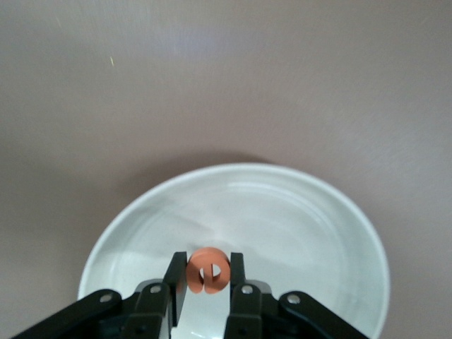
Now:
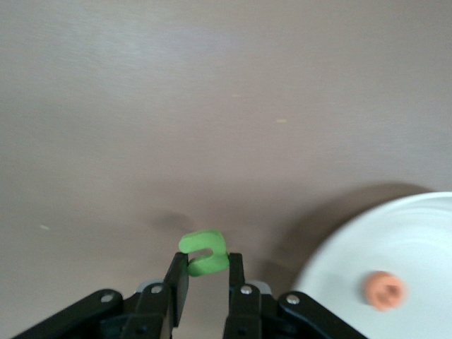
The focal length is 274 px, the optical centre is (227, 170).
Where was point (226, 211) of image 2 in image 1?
[51, 156]
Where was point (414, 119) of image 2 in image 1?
[275, 85]
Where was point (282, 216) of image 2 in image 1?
[115, 171]
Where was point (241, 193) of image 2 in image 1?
[69, 139]
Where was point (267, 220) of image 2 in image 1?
[97, 173]
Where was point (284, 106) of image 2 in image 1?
[124, 45]
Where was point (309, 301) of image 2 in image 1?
on the gripper
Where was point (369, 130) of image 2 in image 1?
[221, 89]
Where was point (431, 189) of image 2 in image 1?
[285, 166]
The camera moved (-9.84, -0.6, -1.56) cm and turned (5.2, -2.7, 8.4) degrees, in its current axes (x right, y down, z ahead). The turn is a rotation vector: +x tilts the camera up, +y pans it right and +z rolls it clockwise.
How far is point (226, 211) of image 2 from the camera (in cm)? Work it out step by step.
Match in image 1: (51, 156)
Lens distortion: small
Corrected for the turn = (51, 156) rotated by (-5.2, 2.7, -8.4) degrees = (70, 205)
Shift in x = 70 - 226 = -156 px
Pixels from centre = 70 - 227 = -157 px
Depth = (focal length × move right - pixels from centre × move ahead) / shift = (274 × (-9.84) - (-157) × (-1.56)) / (-156) = (-2696.16 - 244.92) / (-156) = -2941.08 / (-156) = 18.9 cm
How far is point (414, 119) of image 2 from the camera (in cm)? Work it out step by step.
Match in image 1: (275, 85)
Lens distortion: small
Corrected for the turn = (275, 85) rotated by (-5.2, 2.7, -8.4) degrees = (276, 104)
Shift in x = 276 - 414 = -138 px
Pixels from centre = 276 - 227 = 49 px
Depth = (focal length × move right - pixels from centre × move ahead) / shift = (274 × (-9.84) - 49 × (-1.56)) / (-138) = (-2696.16 - (-76.44)) / (-138) = -2619.72 / (-138) = 19.0 cm
